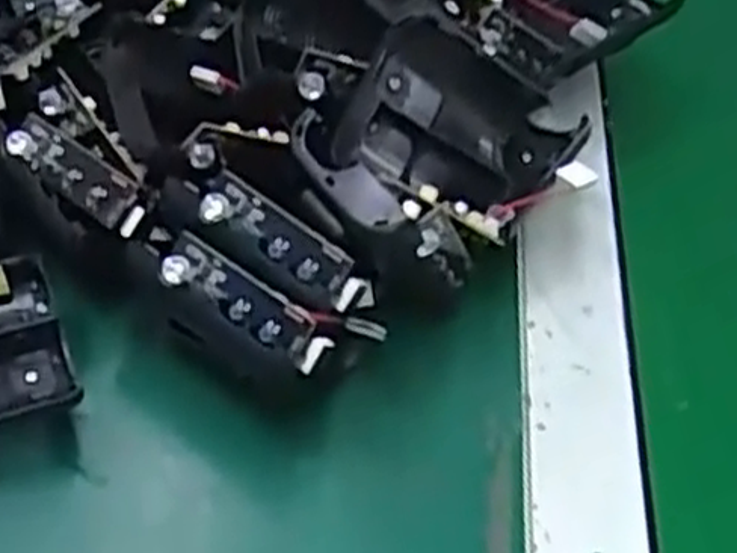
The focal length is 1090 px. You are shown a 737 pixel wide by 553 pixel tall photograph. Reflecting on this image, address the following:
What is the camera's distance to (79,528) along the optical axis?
361mm

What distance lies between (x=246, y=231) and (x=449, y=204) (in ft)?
0.263

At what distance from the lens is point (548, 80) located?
19.75 inches

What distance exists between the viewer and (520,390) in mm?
430

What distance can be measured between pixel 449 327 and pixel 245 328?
95 millimetres

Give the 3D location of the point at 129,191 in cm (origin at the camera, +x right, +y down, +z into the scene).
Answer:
(-8.8, -3.2, 39.8)

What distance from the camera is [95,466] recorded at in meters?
0.377

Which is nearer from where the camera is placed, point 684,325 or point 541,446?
point 541,446

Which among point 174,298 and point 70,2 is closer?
point 174,298

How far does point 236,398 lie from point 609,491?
140mm

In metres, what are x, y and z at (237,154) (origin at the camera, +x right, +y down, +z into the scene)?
(-0.051, -0.047, 0.421)

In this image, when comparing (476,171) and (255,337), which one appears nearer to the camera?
(255,337)

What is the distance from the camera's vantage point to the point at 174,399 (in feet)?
1.300

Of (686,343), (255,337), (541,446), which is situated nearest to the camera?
(255,337)

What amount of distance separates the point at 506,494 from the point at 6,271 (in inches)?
7.89

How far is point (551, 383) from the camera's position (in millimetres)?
439

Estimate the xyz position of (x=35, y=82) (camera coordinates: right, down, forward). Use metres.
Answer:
(-0.132, -0.078, 0.422)

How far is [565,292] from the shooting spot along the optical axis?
1.538 feet

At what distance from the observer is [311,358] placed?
1.230ft

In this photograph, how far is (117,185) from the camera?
0.397m

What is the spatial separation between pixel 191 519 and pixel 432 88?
0.629 feet

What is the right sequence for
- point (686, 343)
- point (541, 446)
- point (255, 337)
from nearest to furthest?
1. point (255, 337)
2. point (541, 446)
3. point (686, 343)

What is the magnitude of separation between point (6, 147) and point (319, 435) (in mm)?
161
